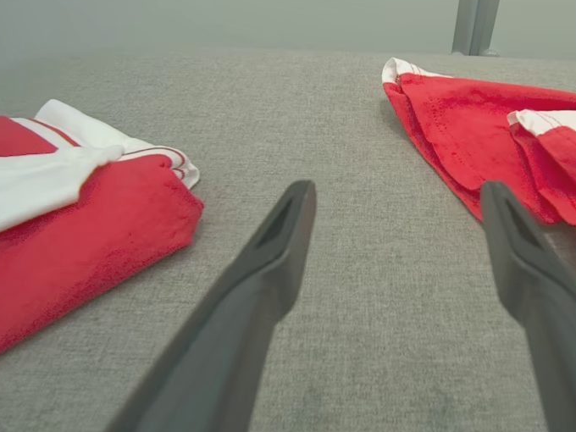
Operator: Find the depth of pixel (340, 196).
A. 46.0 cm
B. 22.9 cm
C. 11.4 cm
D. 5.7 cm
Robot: B
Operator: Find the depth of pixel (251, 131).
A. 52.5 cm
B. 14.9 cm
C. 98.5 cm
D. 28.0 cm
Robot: D
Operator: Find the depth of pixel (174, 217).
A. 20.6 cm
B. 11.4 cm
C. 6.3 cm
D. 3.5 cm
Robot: A
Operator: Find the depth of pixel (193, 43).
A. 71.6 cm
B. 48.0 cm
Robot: A
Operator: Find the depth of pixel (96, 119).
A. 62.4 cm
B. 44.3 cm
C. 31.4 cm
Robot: C
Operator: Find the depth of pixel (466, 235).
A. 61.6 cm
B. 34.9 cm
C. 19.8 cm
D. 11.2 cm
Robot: C
